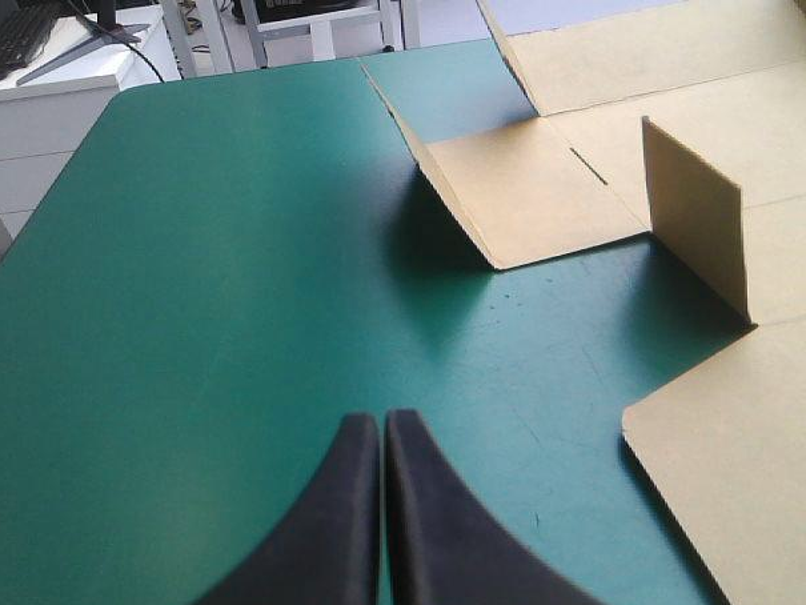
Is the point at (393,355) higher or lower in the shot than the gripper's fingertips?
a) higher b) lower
a) higher

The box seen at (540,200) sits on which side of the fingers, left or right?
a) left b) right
b) right

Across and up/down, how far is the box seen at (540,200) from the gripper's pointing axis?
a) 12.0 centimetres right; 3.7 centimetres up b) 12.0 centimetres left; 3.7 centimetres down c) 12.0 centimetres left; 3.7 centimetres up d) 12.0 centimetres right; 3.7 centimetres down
d) 12.0 centimetres right; 3.7 centimetres down

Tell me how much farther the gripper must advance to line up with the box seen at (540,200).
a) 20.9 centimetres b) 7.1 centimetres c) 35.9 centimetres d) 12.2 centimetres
c) 35.9 centimetres

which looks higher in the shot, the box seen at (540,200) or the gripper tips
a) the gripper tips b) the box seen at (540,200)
b) the box seen at (540,200)

